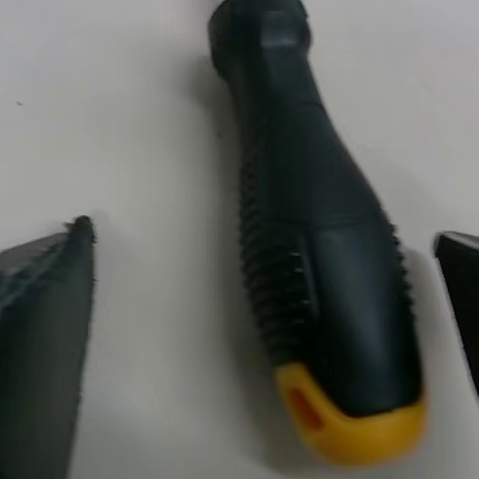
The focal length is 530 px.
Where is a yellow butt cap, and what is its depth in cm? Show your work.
Position in the image: (372, 439)
Edges: (287, 404), (416, 441)
Size in the image = sqrt((416 - 287)^2 + (441 - 404)^2) = 134 px
True size: about 1.9 cm
Distance = focal length * true size / size in the image = 530 * 1.9 / 134 = 7.5 cm
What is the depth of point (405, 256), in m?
0.10
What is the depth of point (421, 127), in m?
0.11
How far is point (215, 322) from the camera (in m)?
0.10
